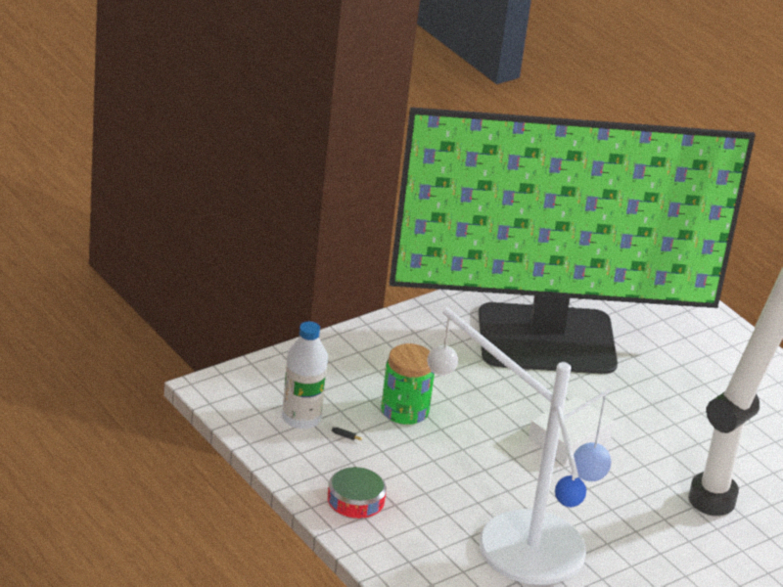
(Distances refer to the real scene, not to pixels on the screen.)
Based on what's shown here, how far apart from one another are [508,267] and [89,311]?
175.0 centimetres

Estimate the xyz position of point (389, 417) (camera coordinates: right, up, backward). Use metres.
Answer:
(-0.004, -0.190, -3.704)

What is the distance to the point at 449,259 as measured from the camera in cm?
382.4

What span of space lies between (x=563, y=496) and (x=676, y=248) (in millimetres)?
753

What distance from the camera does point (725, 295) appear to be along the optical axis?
5.655 m

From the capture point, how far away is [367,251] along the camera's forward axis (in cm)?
473.0

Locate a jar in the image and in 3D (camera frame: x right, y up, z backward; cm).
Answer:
(407, 384), at (2.4, -13.9, -365.6)

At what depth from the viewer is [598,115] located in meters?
6.276

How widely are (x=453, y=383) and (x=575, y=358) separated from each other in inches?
8.38

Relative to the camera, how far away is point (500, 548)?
3472 millimetres

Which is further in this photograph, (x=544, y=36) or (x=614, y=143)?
(x=544, y=36)

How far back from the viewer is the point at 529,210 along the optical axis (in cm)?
377.4

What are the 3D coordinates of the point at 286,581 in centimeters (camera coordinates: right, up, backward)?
(-20.5, -56.1, -470.0)

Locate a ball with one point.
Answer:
[592, 462]

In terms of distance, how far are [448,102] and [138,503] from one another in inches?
71.15

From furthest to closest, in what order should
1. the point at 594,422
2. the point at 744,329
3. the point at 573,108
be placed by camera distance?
the point at 573,108 > the point at 744,329 > the point at 594,422

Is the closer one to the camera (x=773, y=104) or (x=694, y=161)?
(x=694, y=161)

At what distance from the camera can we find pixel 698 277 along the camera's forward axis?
3.854 m

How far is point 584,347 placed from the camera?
3.901 m
